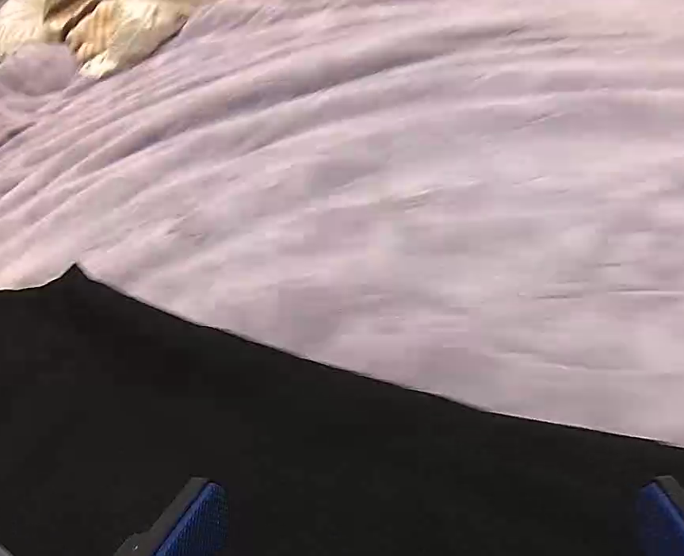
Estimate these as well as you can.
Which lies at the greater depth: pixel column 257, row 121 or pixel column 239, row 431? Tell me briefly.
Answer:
I think pixel column 257, row 121.
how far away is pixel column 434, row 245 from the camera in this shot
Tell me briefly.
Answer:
Approximately 9.8 inches.
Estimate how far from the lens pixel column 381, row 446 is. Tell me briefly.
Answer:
I'd say 7.0 inches.
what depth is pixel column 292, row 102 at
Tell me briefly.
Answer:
Maybe 16.3 inches.
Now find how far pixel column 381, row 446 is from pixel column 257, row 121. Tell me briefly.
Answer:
That's roughly 12.4 inches.
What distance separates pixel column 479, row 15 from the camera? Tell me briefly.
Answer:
Somewhere near 18.6 inches.
